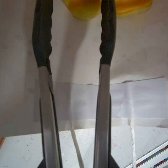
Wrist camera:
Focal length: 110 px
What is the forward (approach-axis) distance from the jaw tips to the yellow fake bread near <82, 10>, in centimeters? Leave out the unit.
13.7
